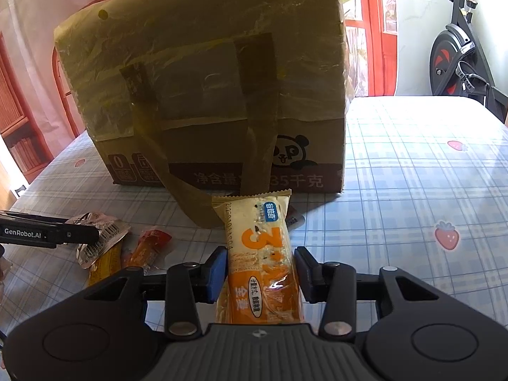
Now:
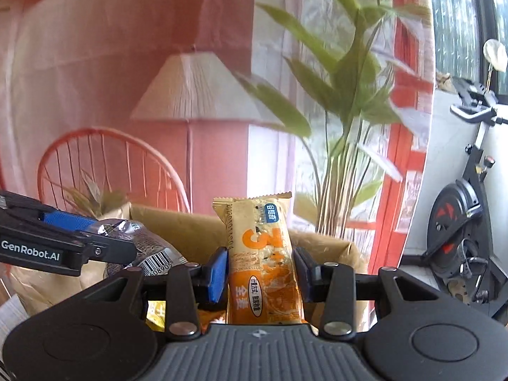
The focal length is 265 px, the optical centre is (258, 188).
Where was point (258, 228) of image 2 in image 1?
moved
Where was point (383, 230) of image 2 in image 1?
[372, 29]
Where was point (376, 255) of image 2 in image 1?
[372, 54]
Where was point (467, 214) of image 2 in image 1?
[462, 51]
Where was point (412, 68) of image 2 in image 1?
out of view
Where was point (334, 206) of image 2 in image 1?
hidden
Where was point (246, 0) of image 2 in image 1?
out of view
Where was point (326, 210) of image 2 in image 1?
hidden
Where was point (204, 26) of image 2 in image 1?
out of view
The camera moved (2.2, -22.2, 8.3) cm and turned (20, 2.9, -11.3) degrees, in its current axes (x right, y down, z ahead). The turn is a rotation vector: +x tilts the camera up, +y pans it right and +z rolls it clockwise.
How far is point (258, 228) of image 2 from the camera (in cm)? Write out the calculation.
Same point in image 1: it moved, so can't triangulate
Depth by eye ≈ 14.4 cm
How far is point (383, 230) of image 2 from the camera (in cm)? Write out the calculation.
Same point in image 1: (372, 29)
Lens distortion: too large to triangulate
Depth by eye ≈ 54.0 cm
